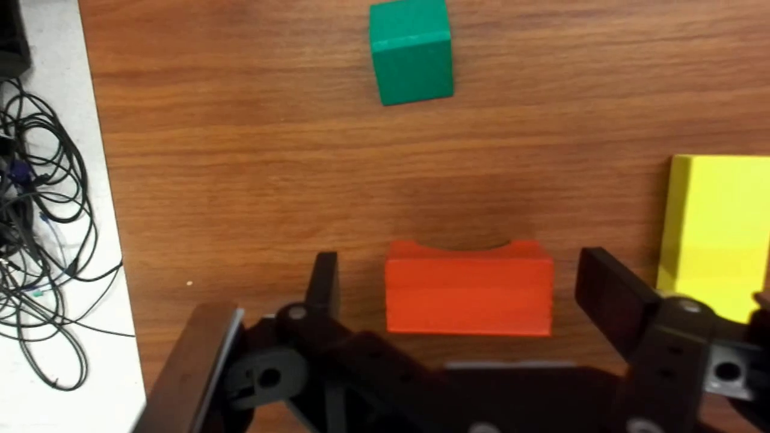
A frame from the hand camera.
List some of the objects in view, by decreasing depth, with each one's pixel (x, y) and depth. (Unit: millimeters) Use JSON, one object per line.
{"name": "black cable bundle", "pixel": [44, 183], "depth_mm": 1035}
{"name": "red block", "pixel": [507, 290], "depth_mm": 162}
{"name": "green block", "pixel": [410, 42], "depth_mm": 160}
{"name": "yellow block", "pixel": [716, 242], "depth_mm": 160}

